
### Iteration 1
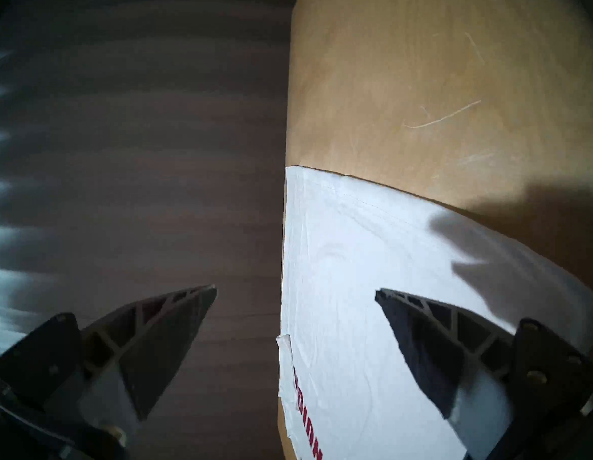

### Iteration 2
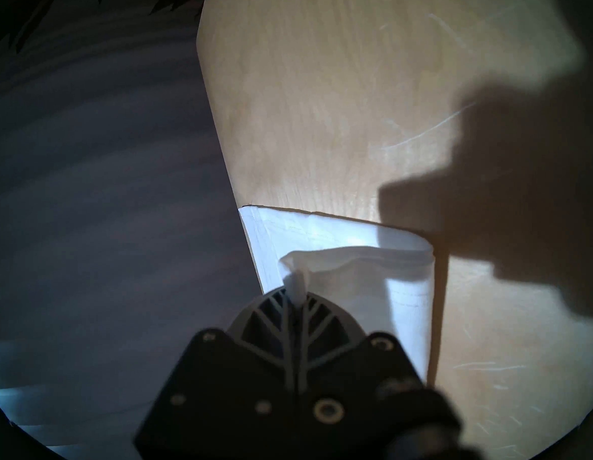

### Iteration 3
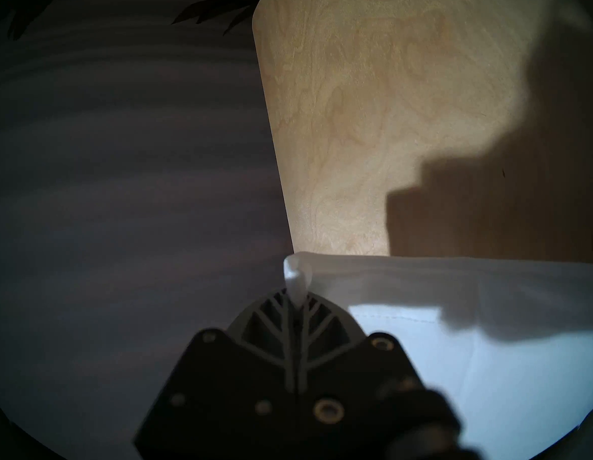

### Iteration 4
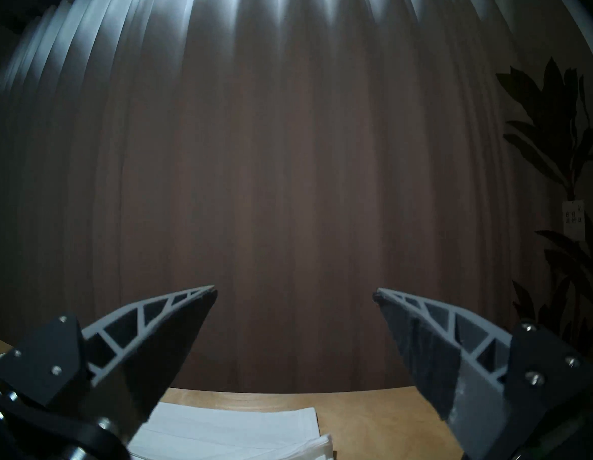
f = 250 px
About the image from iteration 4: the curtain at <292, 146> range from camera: 0.881m
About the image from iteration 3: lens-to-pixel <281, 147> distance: 0.283m
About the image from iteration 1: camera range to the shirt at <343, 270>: 0.267m
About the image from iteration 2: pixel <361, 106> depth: 0.134m
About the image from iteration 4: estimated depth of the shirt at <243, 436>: 0.270m
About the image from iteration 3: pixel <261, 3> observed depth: 0.261m
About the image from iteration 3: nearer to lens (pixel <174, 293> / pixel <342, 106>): pixel <342, 106>
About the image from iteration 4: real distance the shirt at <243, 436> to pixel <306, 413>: 0.090m
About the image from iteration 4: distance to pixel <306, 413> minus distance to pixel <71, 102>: -0.655m
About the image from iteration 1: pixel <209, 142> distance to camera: 0.934m
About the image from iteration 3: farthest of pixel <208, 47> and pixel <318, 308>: pixel <208, 47>
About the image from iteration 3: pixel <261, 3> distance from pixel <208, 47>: 0.629m
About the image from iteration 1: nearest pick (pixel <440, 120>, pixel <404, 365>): pixel <440, 120>
